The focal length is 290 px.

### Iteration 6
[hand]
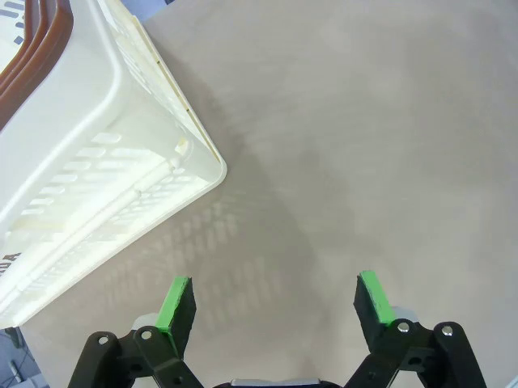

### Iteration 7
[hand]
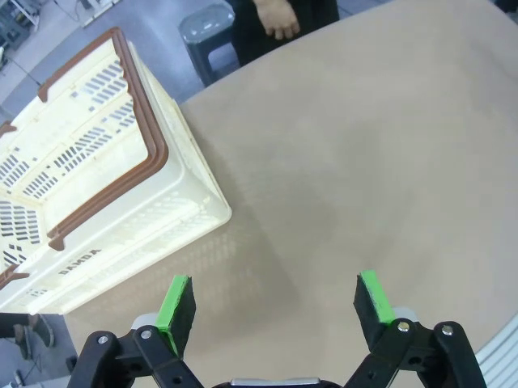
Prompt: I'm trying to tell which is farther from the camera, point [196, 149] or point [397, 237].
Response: Between point [196, 149] and point [397, 237], the more distant from the lens is point [196, 149].

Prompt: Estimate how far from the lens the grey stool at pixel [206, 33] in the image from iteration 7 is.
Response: The grey stool at pixel [206, 33] in the image from iteration 7 appears at a camera distance of 1.177m.

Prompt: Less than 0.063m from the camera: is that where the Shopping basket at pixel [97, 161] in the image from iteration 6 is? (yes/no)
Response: No.

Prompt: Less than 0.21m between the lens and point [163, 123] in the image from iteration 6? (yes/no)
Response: Yes.

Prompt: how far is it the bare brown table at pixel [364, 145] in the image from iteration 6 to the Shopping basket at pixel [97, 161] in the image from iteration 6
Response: The vector from the bare brown table at pixel [364, 145] in the image from iteration 6 to the Shopping basket at pixel [97, 161] in the image from iteration 6 has a length of 0.208m.

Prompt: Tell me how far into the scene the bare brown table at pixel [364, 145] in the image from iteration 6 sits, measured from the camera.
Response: The depth of the bare brown table at pixel [364, 145] in the image from iteration 6 is 0.242m.

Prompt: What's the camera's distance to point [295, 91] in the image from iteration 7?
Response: The camera sees point [295, 91] in the image from iteration 7 at a depth of 0.459m.

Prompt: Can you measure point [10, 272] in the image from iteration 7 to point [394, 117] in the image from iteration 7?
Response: The vector from point [10, 272] in the image from iteration 7 to point [394, 117] in the image from iteration 7 has a length of 0.563m.

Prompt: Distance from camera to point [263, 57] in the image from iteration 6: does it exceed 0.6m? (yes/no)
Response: No.

